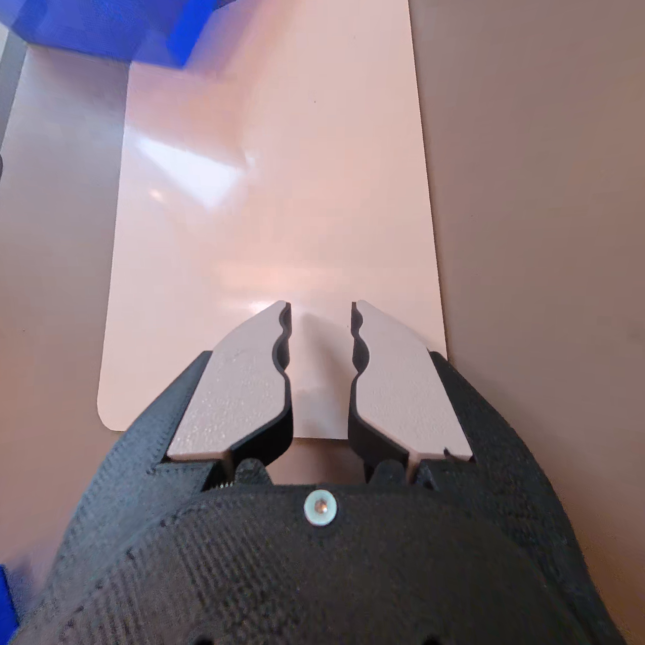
[request] Could you estimate how far the table near (541, 209) is from the camera? Round it.
[reply] 13 centimetres
[request] Given 10 centimetres, is the whiteboard near (272, 195) nearer the camera than that? Answer yes or no.
[reply] no
[request] Distance of the spot at pixel (21, 103) from the lens? Round it.
[reply] 29 centimetres
[request] How far is it from the spot at pixel (184, 14) over to the table near (541, 209)? Round it.
[reply] 27 centimetres
[request] Estimate the camera's range to the spot at pixel (471, 397). Round it.
[reply] 8 centimetres
